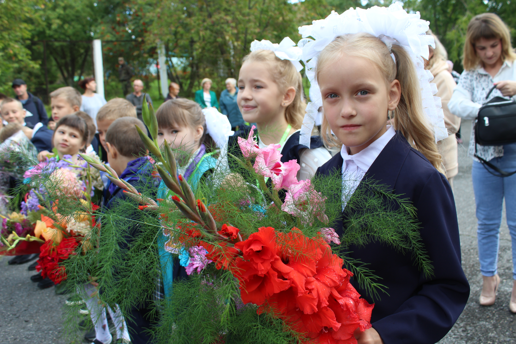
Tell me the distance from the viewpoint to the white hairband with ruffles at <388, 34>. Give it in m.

1.126 m

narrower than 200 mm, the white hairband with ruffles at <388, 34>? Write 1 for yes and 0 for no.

0

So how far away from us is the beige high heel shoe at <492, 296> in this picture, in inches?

81.1 in

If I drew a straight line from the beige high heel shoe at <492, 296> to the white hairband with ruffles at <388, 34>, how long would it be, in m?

1.403 m

